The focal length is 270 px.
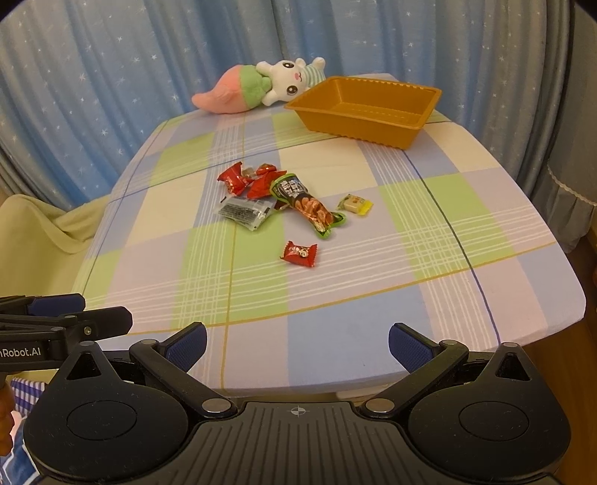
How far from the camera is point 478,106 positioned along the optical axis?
920 mm

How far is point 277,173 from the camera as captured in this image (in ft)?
1.43

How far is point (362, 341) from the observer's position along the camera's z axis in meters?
0.27

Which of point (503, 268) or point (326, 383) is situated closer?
point (326, 383)

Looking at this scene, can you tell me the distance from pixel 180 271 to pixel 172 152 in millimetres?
406

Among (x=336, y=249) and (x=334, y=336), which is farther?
(x=336, y=249)

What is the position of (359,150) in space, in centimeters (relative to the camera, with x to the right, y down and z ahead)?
(11.3, -19.4, 46.9)

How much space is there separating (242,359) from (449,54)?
112.1 centimetres

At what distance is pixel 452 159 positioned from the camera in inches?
16.17

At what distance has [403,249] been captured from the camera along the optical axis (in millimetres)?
321

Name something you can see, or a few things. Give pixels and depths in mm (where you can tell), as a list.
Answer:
- checked cloth (429,224): 337 mm
- small yellow candy (355,204): 368 mm
- lone red candy (299,254): 329 mm
- cream cushion (33,231)
- long green snack pack (308,203): 355 mm
- empty orange tray (363,112)

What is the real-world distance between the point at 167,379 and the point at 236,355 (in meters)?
0.23

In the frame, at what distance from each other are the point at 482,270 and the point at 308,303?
0.692ft

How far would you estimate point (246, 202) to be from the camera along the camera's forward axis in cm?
40.0

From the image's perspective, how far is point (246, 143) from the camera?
559mm

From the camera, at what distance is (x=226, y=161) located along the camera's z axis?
20.88 inches

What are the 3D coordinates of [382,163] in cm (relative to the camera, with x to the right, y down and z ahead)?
(14.3, -15.8, 43.3)

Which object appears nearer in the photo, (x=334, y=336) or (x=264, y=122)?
(x=334, y=336)
